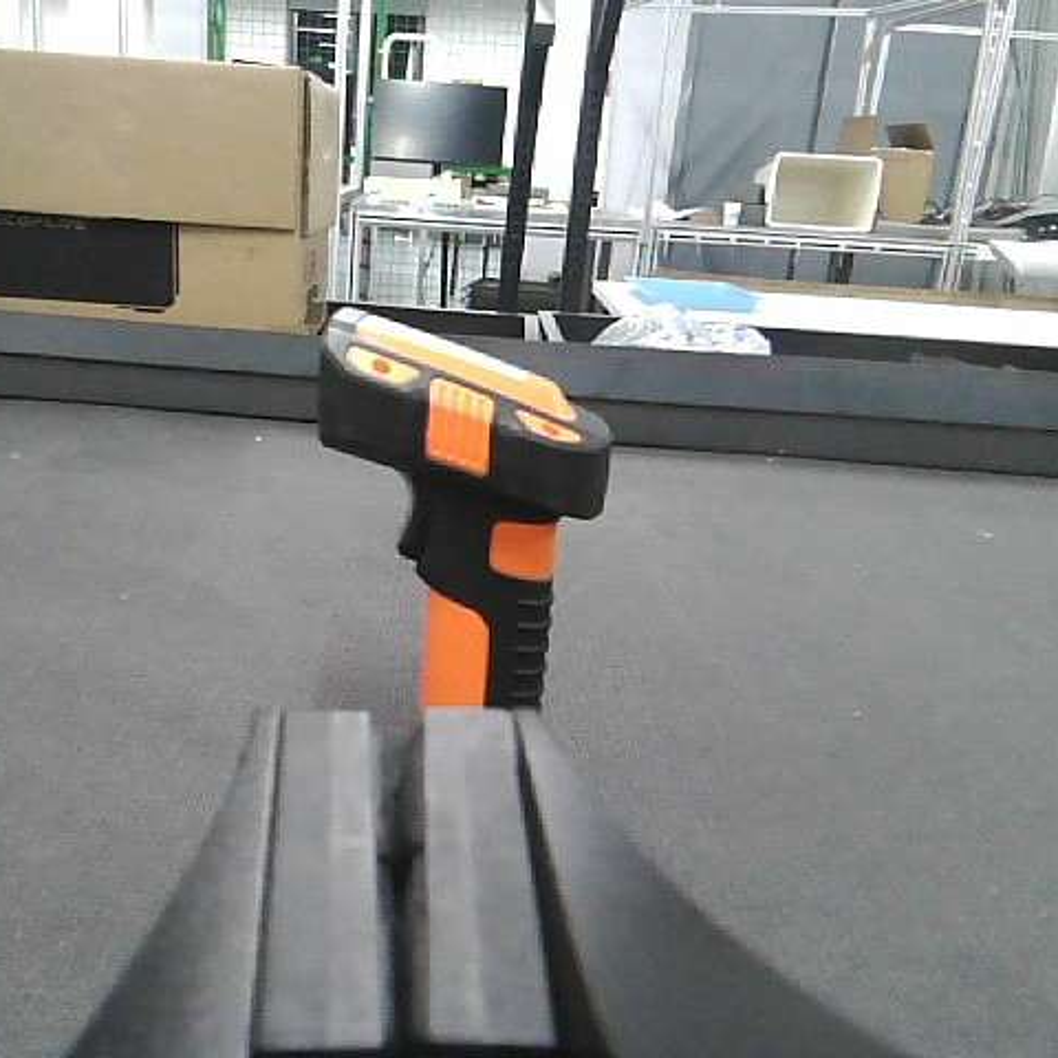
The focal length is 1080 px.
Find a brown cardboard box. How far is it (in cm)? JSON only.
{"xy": [133, 188], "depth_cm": 92.6}
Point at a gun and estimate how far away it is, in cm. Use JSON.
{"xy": [474, 915], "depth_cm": 8.7}
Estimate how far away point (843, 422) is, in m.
0.914
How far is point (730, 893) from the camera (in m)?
0.374
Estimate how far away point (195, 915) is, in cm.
8.4
